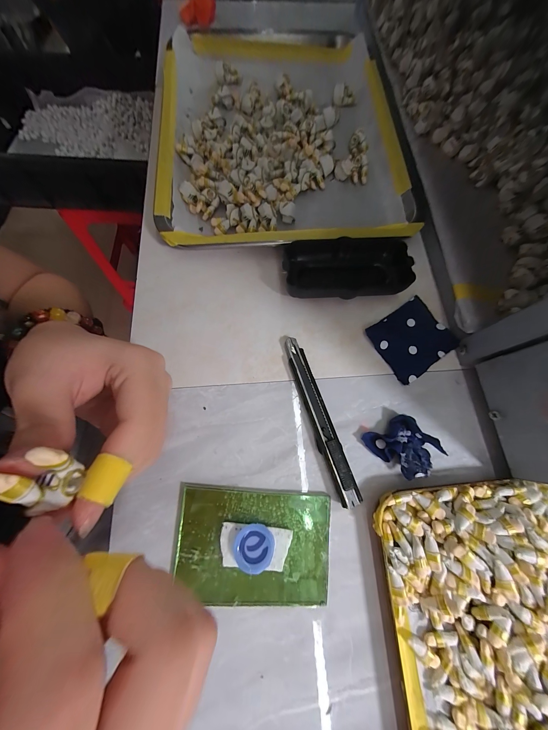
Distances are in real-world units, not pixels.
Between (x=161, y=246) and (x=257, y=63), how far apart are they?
283 millimetres

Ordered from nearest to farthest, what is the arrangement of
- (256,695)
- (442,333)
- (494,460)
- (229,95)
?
1. (256,695)
2. (494,460)
3. (442,333)
4. (229,95)

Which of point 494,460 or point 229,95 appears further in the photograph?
point 229,95

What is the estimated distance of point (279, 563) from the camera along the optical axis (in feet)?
0.515

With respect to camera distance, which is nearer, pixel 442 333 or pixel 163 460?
pixel 163 460

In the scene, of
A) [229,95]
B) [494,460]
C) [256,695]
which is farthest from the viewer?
[229,95]

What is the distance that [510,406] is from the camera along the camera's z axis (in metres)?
0.172

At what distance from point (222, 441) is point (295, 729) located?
0.169 metres

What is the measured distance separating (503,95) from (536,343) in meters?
0.285

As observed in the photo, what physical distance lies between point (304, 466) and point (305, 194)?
0.891ft

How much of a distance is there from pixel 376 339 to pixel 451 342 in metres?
0.068

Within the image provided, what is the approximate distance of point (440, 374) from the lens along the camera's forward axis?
0.205 m

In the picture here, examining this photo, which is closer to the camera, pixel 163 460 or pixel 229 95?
pixel 163 460

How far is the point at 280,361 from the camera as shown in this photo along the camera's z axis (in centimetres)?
20.5

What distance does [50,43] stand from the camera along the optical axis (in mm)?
592

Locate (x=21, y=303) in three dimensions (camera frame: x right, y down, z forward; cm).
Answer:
(-25.5, -6.2, 23.8)

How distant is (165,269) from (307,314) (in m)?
0.145

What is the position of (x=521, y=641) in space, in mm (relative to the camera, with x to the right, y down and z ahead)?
(145, 161, 138)

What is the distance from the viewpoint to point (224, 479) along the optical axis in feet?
0.580

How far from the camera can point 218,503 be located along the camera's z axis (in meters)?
0.168

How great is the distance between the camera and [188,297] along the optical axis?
221 mm

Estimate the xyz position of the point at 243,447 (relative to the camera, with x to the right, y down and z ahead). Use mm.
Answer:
(-23, 64, 183)

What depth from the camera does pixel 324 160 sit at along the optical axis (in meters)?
0.252
